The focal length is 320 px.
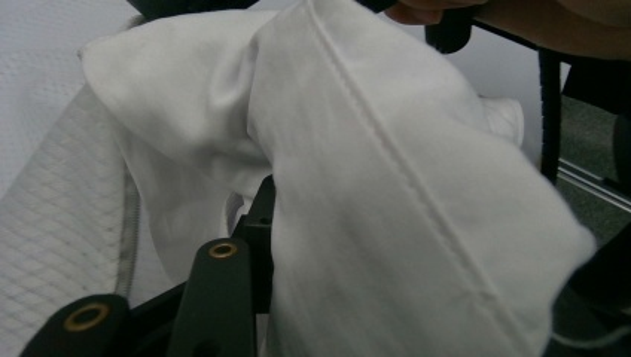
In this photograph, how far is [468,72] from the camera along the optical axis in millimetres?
293

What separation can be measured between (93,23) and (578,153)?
49.43 inches

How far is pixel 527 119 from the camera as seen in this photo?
0.269 m

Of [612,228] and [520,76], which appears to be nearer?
[520,76]

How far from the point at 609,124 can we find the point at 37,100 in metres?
1.453

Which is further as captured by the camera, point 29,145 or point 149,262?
point 29,145

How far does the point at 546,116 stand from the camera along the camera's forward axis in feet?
0.686

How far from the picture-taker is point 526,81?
0.295 m

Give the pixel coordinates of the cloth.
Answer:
[386, 185]

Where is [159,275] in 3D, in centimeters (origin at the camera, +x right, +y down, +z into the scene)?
(-8.8, 5.5, 18.1)

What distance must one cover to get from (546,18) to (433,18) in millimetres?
47

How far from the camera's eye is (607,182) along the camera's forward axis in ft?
3.220

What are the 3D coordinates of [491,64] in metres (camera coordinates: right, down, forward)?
(0.165, -0.107, 0.302)

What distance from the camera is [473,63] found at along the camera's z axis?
0.984 ft

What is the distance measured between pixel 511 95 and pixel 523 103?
1.2cm

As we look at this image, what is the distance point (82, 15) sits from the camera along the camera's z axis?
0.284 meters

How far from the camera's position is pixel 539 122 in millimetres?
269
